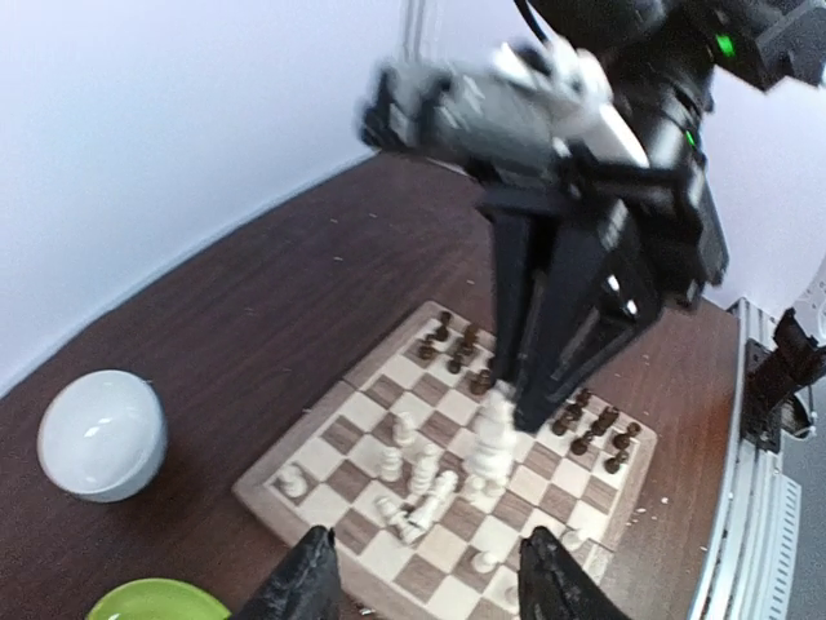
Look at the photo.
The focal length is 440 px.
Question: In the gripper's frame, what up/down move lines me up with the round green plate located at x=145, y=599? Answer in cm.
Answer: The gripper's vertical error to the round green plate located at x=145, y=599, expressed in its own frame, is 21.0 cm down.

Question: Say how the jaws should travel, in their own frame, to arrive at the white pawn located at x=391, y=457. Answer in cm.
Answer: Using the gripper's own axes, the move from the fingertips to the white pawn located at x=391, y=457 is 2.8 cm left, 13.7 cm down and 18.4 cm forward.

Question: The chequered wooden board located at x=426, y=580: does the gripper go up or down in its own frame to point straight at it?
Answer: To aim directly at the chequered wooden board located at x=426, y=580, the end effector must shift, in its own frame, down.

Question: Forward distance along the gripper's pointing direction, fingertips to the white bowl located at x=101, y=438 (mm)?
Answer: Something like 175 mm.

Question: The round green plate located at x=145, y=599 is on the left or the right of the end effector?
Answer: Left, I think.

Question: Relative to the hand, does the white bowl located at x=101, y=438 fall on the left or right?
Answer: Should be left.

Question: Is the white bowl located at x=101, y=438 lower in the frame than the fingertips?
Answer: No.

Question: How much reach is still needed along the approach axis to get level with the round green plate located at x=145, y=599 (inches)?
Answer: Approximately 2.6 in.

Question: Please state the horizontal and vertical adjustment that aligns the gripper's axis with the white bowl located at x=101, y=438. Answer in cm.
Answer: To center the white bowl located at x=101, y=438 on the tool axis, the gripper moves 29.9 cm left and 13.9 cm down.

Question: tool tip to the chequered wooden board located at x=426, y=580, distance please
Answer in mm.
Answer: The fingertips are 235 mm from the chequered wooden board located at x=426, y=580.

